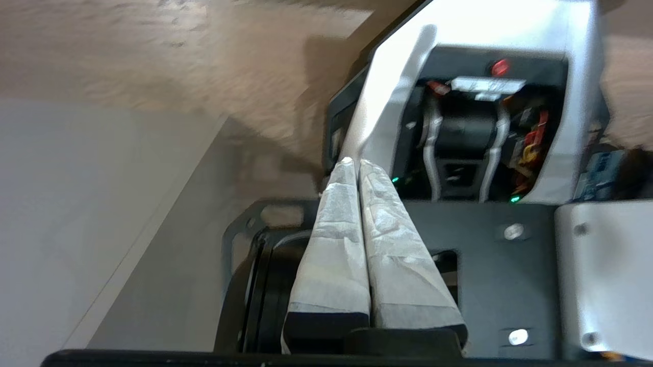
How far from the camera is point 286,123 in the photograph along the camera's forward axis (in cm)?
86.2

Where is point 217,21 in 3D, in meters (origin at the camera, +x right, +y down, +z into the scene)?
(-0.248, -0.374, 0.737)

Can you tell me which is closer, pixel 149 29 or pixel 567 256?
pixel 567 256

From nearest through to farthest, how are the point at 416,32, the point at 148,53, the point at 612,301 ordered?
1. the point at 612,301
2. the point at 416,32
3. the point at 148,53

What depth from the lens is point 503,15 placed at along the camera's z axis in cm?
54.2

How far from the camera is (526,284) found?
0.907ft

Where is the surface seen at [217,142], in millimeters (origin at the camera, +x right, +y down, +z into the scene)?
(-248, -103, 743)

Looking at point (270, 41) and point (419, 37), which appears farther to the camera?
point (270, 41)

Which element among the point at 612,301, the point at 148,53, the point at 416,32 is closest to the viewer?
the point at 612,301

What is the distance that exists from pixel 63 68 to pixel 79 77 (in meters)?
0.04

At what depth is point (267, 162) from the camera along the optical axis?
0.91 m

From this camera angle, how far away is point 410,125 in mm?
689

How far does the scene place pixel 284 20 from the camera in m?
0.75

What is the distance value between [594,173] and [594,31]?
1.525ft

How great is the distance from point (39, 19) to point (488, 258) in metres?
0.97

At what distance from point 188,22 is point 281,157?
15.08 inches

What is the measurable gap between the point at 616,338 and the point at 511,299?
0.08 meters

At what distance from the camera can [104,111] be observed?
2.534 feet

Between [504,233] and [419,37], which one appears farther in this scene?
[419,37]

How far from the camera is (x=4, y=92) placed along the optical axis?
0.78m

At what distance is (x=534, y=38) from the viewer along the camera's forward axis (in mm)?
565

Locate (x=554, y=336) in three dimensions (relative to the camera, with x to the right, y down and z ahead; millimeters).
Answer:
(188, 123, 274)

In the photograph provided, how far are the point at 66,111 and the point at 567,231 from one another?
961 mm
